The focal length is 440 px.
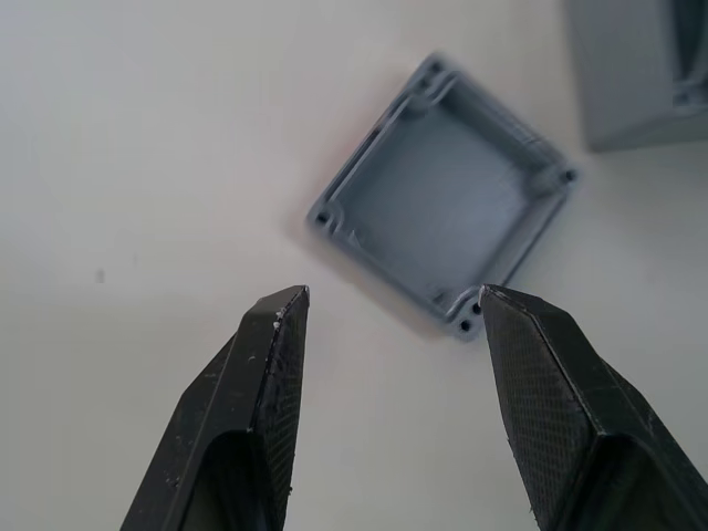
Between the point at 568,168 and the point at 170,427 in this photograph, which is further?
the point at 568,168

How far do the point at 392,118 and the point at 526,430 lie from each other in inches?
4.32

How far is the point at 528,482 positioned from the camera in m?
0.07

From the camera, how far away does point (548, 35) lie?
0.569ft

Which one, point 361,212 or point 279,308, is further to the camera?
point 361,212

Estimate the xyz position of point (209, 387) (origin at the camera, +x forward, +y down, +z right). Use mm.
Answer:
(64, 18, -22)

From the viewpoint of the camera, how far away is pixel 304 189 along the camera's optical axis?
16.0 centimetres

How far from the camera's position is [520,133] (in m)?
0.16

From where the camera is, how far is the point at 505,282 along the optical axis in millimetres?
164

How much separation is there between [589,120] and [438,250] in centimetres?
8.0

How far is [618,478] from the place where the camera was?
0.06 metres

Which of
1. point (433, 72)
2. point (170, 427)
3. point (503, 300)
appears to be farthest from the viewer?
point (433, 72)

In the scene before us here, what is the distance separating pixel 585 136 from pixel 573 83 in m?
0.02

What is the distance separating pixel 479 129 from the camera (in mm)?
164

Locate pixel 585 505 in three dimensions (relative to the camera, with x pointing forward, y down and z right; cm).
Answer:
(6.1, 3.4, 3.2)

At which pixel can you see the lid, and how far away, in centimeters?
(441, 216), 16.3 centimeters

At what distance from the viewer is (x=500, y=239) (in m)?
0.17
